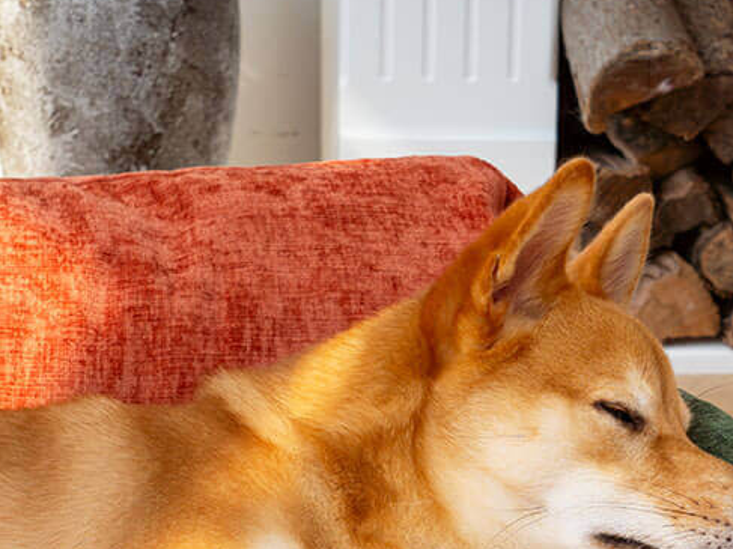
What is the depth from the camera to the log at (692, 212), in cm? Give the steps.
Edges: (652, 240), (721, 206)
Actual span across the line of sight ≈ 20.3 cm
Span in the image = √((721 − 652)² + (240 − 206)²) = 77 px
Focal length ≈ 1600 px
Distance from the camera = focal length × actual span / span in the image = 1600 × 20.3 / 77 = 421.8 cm
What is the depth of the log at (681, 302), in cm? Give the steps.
Edges: (674, 251), (674, 342)
Actual span across the line of sight ≈ 24.6 cm
Span in the image = 342 − 251 = 91 px
Distance from the camera = focal length × actual span / span in the image = 1600 × 24.6 / 91 = 432.5 cm
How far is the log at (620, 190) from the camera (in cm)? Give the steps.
Edges: (592, 156), (592, 236)
Actual span across the line of sight ≈ 20.3 cm
Span in the image = 236 − 156 = 80 px
Distance from the camera = focal length × actual span / span in the image = 1600 × 20.3 / 80 = 406.0 cm
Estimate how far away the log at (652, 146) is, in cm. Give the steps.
Edges: (607, 125), (694, 161)
Actual span across the line of sight ≈ 24.2 cm
Span in the image = √((694 − 607)² + (161 − 125)²) = 94 px
Distance from the camera = focal length × actual span / span in the image = 1600 × 24.2 / 94 = 411.9 cm
